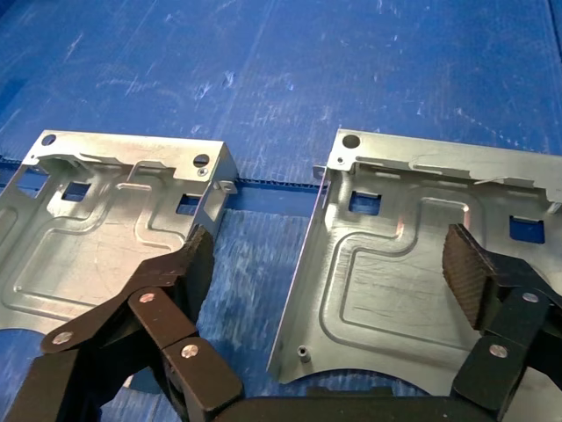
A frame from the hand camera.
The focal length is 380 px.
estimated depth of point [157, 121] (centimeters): 23.0
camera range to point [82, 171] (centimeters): 21.1
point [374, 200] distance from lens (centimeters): 18.1
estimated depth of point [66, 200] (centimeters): 20.6
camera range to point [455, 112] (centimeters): 20.0
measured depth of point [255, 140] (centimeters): 21.1
